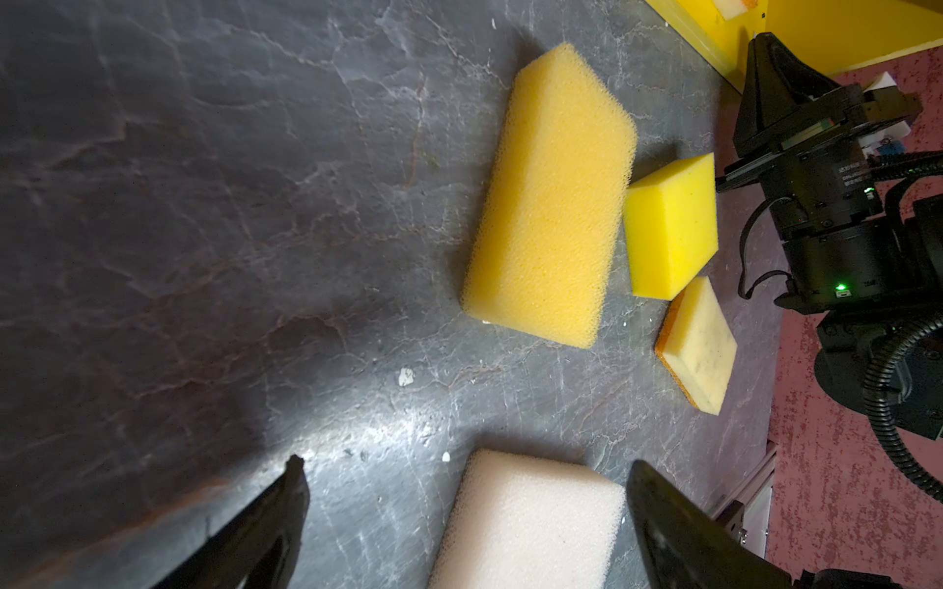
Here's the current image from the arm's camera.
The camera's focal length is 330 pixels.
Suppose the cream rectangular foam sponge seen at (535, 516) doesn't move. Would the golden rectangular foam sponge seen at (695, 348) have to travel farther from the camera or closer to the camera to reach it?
closer
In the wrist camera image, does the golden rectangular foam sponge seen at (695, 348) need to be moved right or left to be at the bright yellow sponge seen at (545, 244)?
left
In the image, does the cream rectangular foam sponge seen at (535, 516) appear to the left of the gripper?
no
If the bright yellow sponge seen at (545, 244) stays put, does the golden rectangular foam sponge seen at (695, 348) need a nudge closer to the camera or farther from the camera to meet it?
closer
